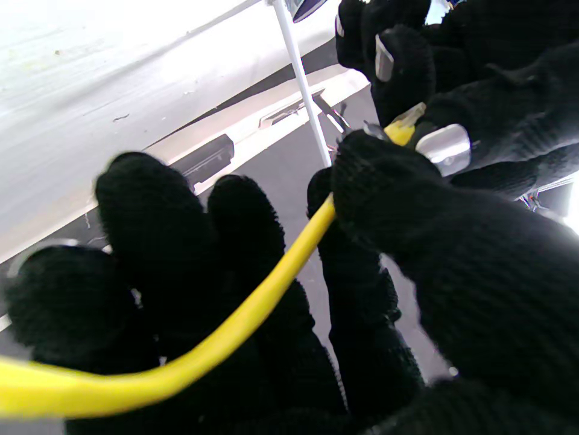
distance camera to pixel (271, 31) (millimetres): 450
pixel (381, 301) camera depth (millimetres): 115
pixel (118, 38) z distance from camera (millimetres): 237
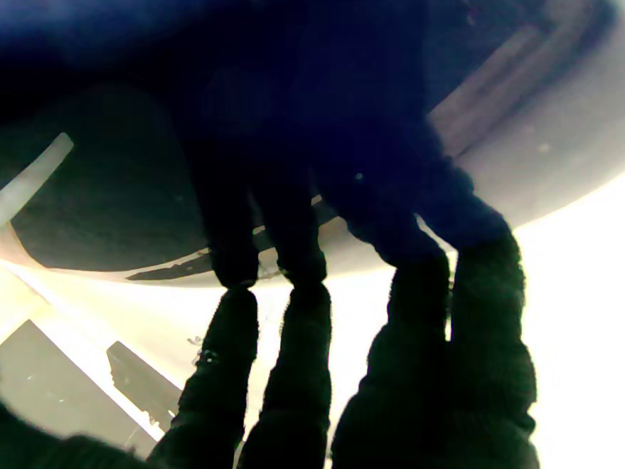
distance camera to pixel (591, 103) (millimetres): 86
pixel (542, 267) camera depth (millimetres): 129
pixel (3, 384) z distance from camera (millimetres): 525
